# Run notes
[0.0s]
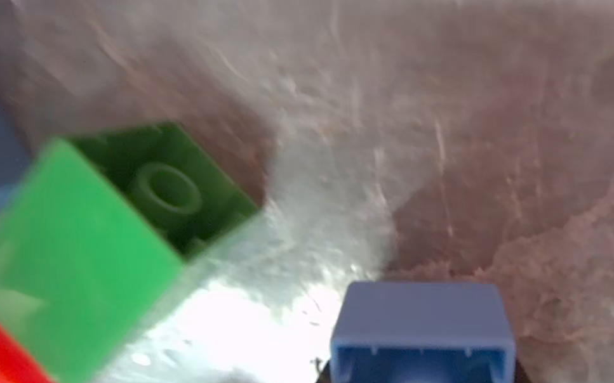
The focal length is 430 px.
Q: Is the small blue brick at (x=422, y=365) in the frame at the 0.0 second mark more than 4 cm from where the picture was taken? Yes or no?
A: Yes.
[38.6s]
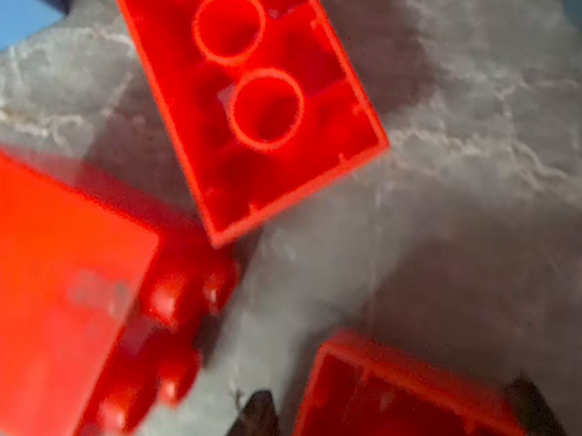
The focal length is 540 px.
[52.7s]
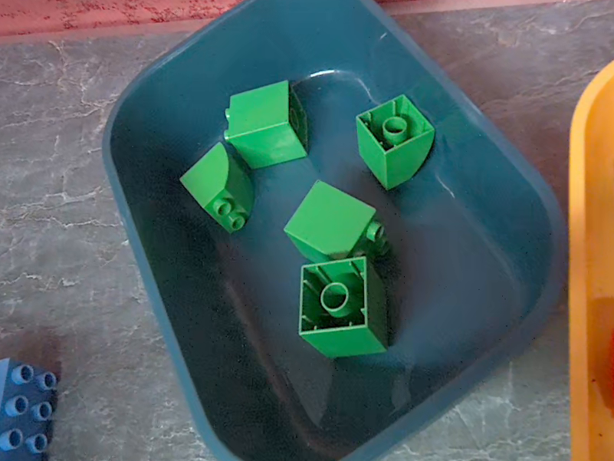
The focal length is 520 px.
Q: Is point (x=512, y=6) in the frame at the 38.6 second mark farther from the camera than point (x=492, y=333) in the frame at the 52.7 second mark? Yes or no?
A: No.
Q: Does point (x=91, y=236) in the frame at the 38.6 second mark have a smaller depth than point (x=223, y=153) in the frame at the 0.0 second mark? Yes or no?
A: Yes.
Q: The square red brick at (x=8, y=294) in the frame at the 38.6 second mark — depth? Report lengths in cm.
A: 9.3 cm.
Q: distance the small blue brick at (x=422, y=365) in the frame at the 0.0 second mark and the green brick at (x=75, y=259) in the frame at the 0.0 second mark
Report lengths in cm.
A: 6.7 cm.
